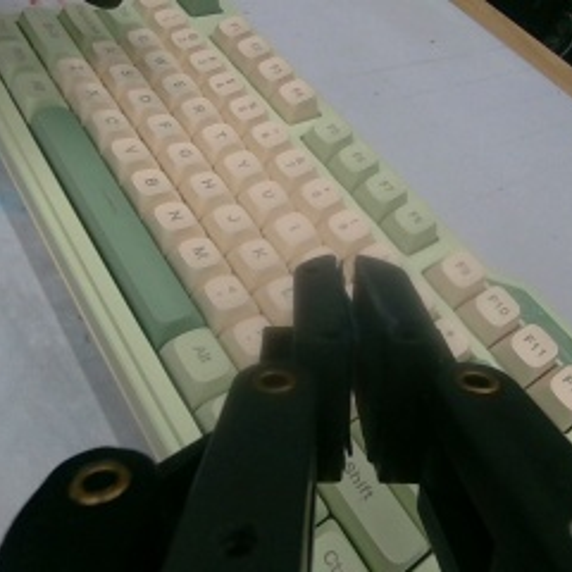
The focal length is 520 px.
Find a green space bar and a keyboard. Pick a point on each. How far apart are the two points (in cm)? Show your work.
Green space bar: pixel (146, 280), depth ≈ 17.2 cm
Keyboard: pixel (199, 177), depth ≈ 20.2 cm
Offset in the image plane ≈ 4.2 cm
Depth offset = 20.2 - 17.2 = 3.0 cm
Straight-line distance = √(offset in the image plane² + depth offset²) = √(4.2² + 3.0²) = 5.2 cm
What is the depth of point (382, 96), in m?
0.33
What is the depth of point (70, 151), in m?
0.20
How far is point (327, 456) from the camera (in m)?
0.08
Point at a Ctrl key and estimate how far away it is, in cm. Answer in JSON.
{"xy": [334, 542], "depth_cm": 13.6}
